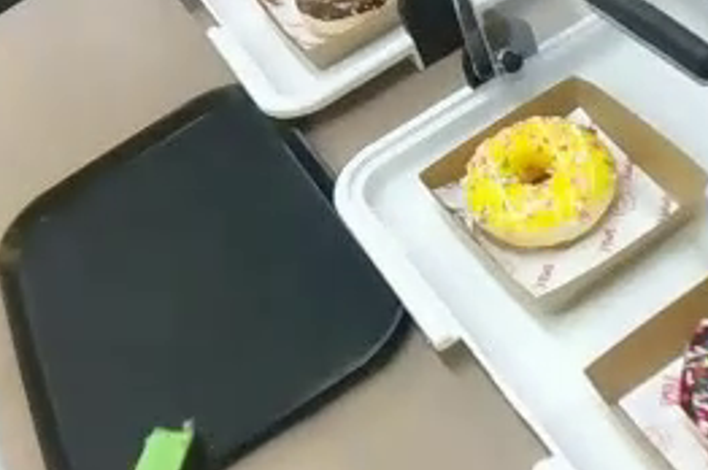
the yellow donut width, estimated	90 mm.
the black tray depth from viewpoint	671 mm.
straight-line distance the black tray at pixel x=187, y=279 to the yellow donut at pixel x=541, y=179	260 mm.
